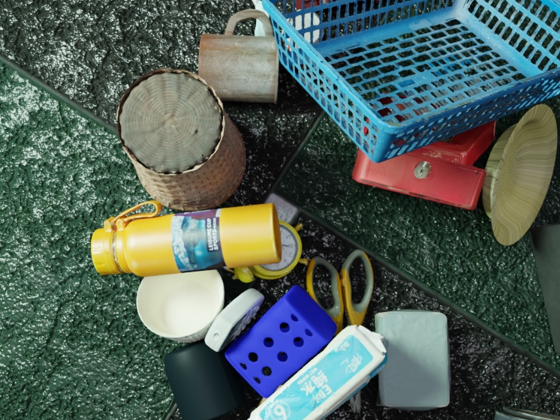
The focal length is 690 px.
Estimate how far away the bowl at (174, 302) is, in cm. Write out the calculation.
Edge pixels: (136, 305), (224, 305)
Real size: about 11.5 cm
Size in the image = 224 - 136 = 88 px
Distance = focal length * real size / size in the image = 690 * 11.5 / 88 = 90.2 cm
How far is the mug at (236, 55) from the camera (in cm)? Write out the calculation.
Edge pixels: (246, 9), (246, 102)
Real size: about 12.4 cm
Size in the image = 102 - 9 = 93 px
Distance = focal length * real size / size in the image = 690 * 12.4 / 93 = 92.0 cm
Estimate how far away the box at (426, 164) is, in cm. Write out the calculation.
Edge pixels: (352, 173), (485, 172)
Real size: about 17.4 cm
Size in the image = sqrt((485 - 352)^2 + (173 - 172)^2) = 133 px
Distance = focal length * real size / size in the image = 690 * 17.4 / 133 = 90.3 cm
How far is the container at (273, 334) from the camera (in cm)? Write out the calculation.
Edge pixels: (242, 378), (319, 305)
Real size: about 13.7 cm
Size in the image = sqrt((319 - 242)^2 + (378 - 305)^2) = 106 px
Distance = focal length * real size / size in the image = 690 * 13.7 / 106 = 89.2 cm
